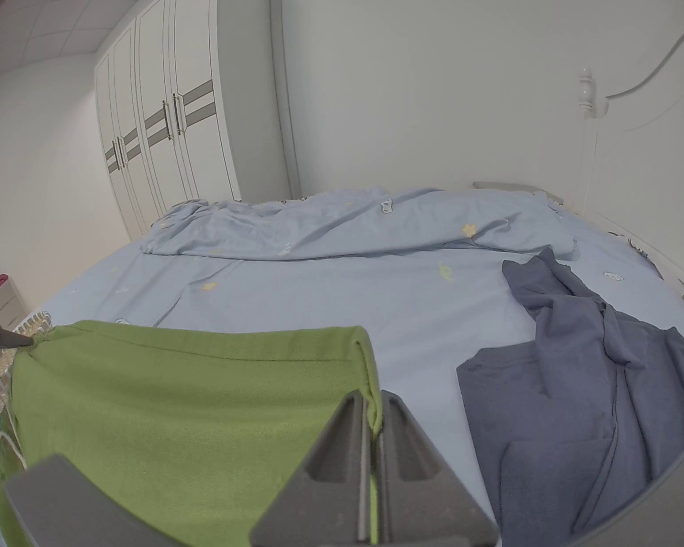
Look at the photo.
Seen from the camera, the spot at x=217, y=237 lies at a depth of 59.8 centimetres.
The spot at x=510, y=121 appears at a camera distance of 91.5 centimetres.
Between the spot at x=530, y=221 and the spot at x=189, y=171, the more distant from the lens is the spot at x=189, y=171.
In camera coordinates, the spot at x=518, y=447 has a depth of 11.8 centimetres.
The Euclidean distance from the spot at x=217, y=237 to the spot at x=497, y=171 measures 141.1 centimetres.
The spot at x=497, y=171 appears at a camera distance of 107.5 centimetres.
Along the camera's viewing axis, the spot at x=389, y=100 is 108.7 centimetres out.
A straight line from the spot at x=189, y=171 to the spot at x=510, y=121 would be 181.7 centimetres long.
